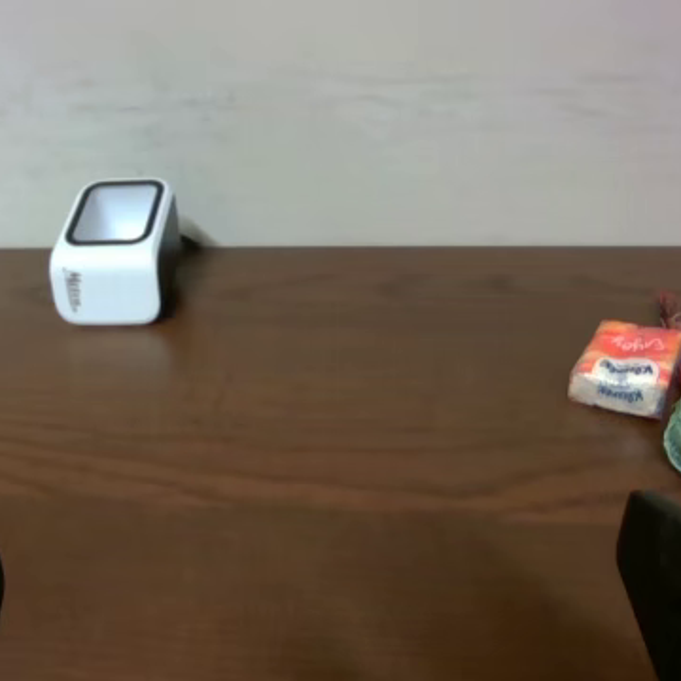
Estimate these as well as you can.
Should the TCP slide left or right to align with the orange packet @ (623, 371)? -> Right.
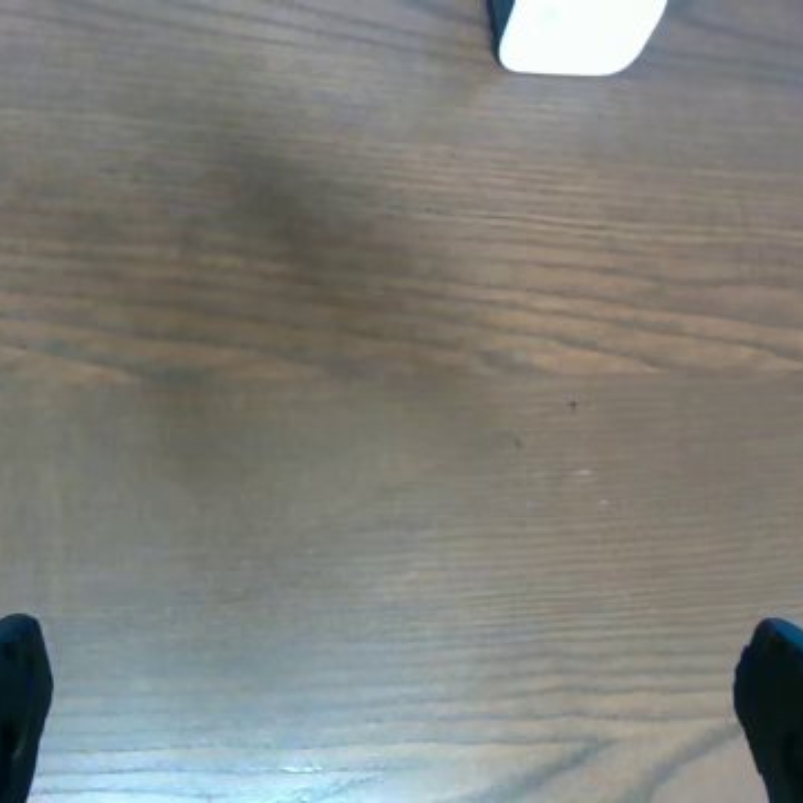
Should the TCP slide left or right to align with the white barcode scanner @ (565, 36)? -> Right.
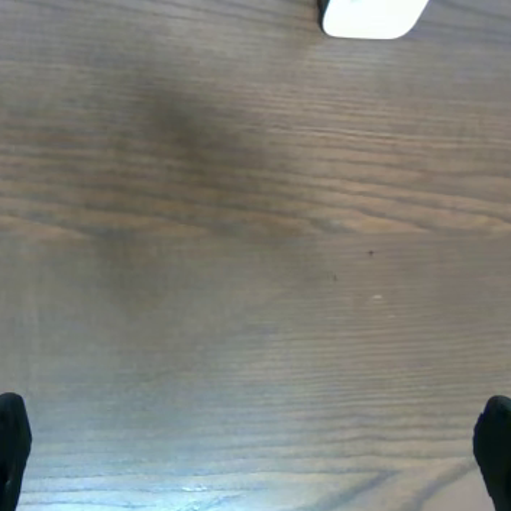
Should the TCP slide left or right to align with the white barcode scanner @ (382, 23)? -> Right.
